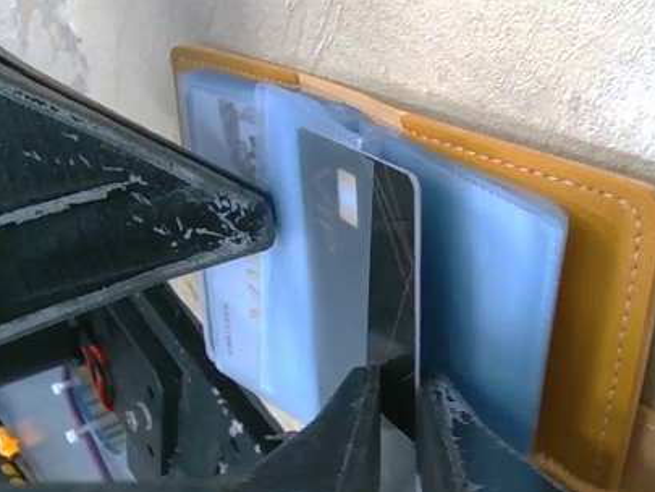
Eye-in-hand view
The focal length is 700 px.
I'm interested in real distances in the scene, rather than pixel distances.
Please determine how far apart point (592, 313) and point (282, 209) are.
8.5 centimetres
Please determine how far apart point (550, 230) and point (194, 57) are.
13.3 centimetres
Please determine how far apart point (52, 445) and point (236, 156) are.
41.0 centimetres
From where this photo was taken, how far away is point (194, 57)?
20.8 centimetres
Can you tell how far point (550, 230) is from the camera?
10.9 centimetres
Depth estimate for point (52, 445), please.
52.1 centimetres
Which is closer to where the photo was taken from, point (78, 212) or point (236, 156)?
point (78, 212)
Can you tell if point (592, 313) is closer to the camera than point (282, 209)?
yep
